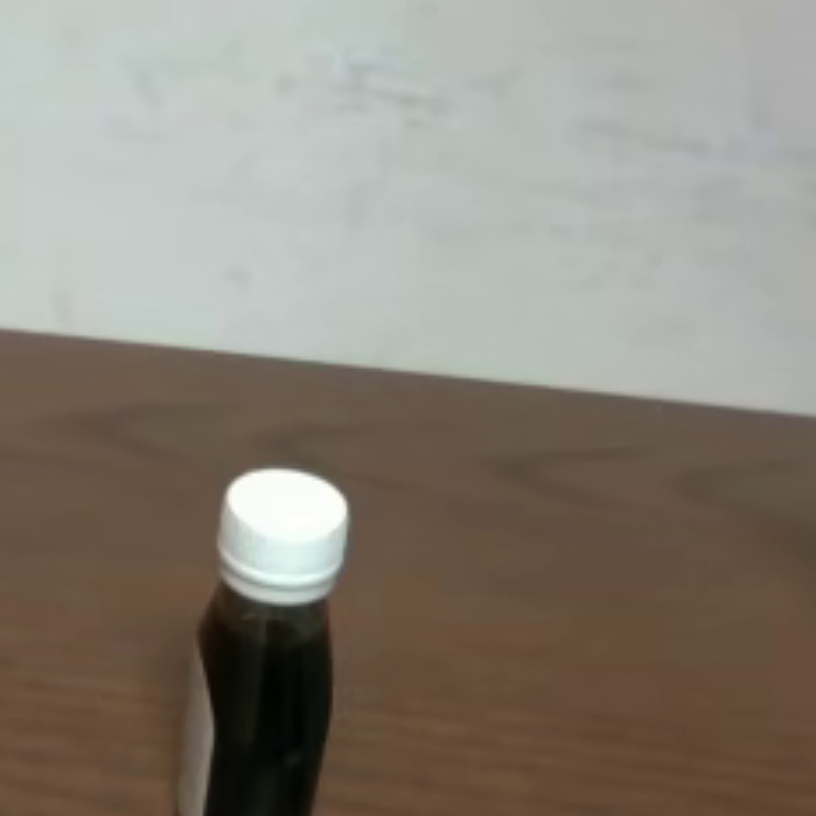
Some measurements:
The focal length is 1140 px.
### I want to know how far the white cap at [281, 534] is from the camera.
It's roughly 25.9cm from the lens.

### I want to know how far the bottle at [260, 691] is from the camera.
It's roughly 27.7cm from the lens.

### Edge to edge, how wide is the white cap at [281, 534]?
roughly 2.9cm

